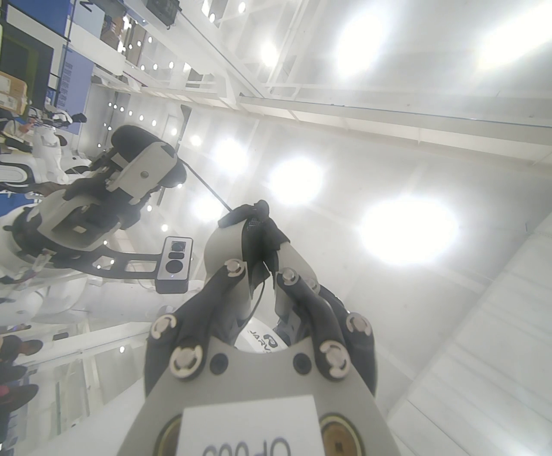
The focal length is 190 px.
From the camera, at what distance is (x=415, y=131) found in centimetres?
350.6

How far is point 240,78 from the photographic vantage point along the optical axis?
191.99 inches

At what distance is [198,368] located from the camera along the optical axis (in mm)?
58

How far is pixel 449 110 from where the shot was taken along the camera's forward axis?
326.7 centimetres

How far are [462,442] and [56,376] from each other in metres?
7.892

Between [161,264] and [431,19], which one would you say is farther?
[431,19]

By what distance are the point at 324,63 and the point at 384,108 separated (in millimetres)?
1716

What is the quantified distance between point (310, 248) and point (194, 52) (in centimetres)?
515.2

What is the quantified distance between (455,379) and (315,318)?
5.552m

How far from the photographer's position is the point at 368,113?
3.785 m

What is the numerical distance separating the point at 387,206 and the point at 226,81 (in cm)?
484.7

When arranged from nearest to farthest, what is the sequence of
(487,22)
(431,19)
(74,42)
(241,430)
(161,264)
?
(241,430) < (161,264) < (487,22) < (431,19) < (74,42)

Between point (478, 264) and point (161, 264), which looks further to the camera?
point (478, 264)

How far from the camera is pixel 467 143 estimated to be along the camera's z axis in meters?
3.172

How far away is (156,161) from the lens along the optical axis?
147 millimetres

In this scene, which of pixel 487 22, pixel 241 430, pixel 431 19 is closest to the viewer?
pixel 241 430

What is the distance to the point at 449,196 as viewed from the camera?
360.3 centimetres

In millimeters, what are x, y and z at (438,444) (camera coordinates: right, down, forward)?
(2895, 3634, 3211)

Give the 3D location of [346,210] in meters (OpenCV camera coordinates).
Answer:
(1.736, -0.354, 4.134)

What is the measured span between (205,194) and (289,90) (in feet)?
11.089

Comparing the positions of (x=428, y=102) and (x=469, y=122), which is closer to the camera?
(x=469, y=122)

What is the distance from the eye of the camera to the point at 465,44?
305.3 centimetres

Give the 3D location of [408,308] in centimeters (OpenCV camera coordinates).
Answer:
(290.9, 165.3, 391.1)
